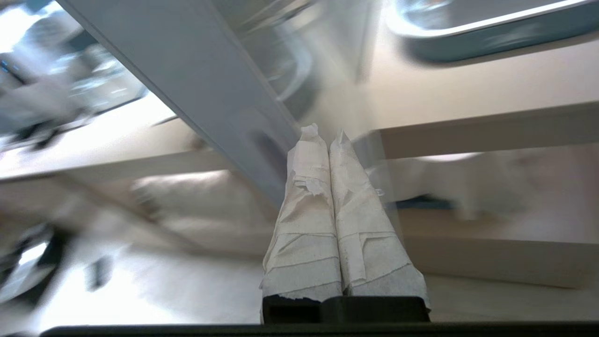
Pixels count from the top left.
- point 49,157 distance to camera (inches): 44.6
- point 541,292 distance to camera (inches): 37.3
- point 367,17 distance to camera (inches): 26.8
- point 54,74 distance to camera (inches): 43.6
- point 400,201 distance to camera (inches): 33.4
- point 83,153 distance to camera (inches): 39.4
